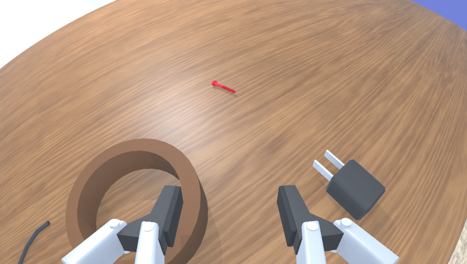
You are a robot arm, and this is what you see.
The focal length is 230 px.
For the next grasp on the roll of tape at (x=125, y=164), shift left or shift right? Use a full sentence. Compared with the jaws, the roll of tape is off to the left.
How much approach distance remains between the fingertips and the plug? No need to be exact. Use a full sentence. For the fingertips to be even with the plug, the arm must advance 1 cm.
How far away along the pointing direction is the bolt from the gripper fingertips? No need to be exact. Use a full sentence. Looking down the gripper's axis, the fingertips are behind the bolt by 14 cm.
